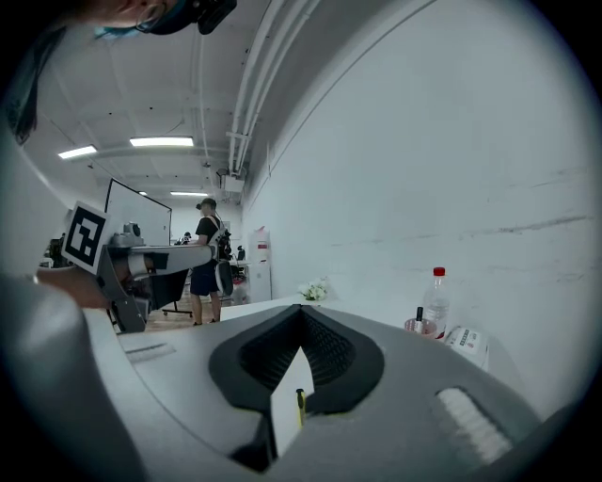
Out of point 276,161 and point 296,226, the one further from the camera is point 276,161.
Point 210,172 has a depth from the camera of 9.0 feet.
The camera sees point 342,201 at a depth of 2.3 feet.
